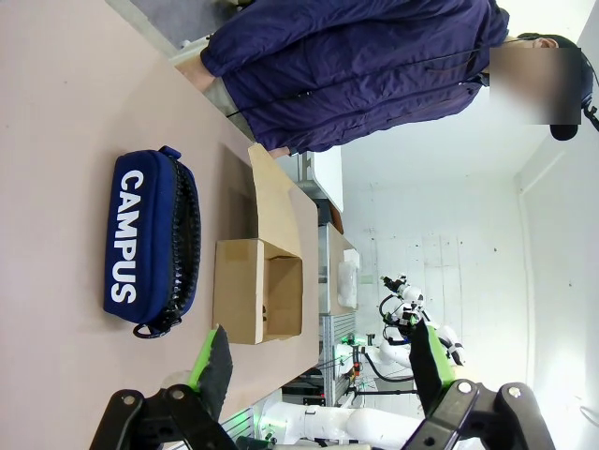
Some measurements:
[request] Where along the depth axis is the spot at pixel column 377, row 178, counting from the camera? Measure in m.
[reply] Along the camera's viewing axis, the spot at pixel column 377, row 178 is 3.49 meters out.
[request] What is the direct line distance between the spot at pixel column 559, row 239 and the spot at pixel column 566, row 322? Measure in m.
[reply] The spot at pixel column 559, row 239 and the spot at pixel column 566, row 322 are 0.71 meters apart.
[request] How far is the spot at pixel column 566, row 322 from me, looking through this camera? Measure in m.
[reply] From the lens, the spot at pixel column 566, row 322 is about 2.13 meters away.
